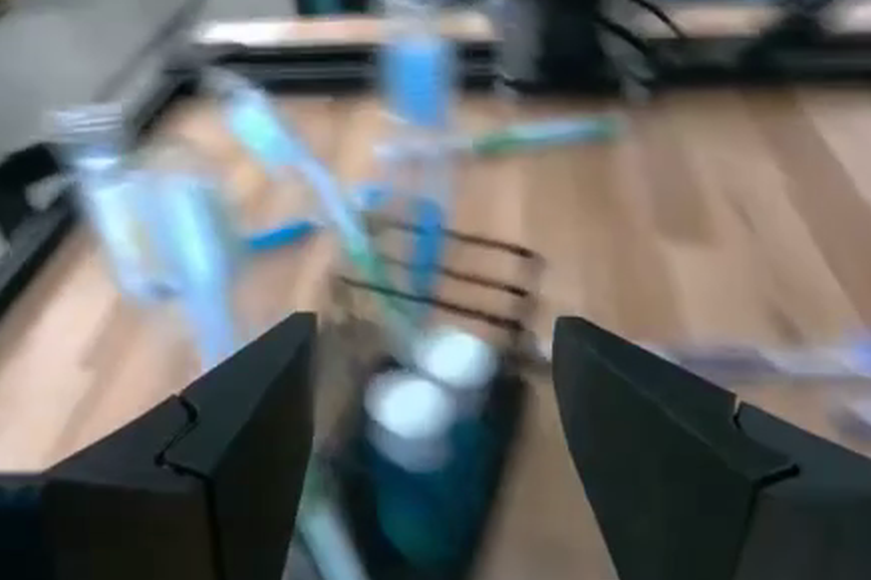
image from the wrist: is it up or down to get on the caddy near 425,407 Answer: Down
What distance along the pointing axis separates the jaws from the caddy near 425,407? Answer: 7.7 cm
